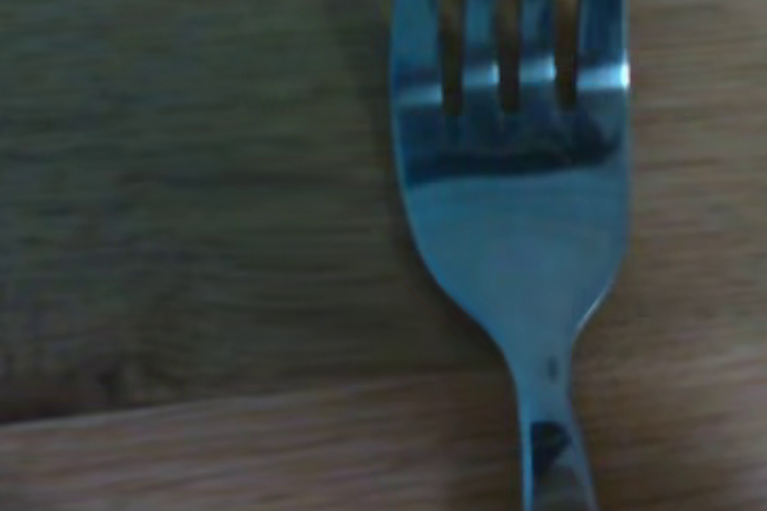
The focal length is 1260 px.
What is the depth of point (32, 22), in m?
0.153
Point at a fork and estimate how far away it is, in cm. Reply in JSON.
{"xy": [513, 192], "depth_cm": 14.5}
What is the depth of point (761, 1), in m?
0.153
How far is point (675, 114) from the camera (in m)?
0.152
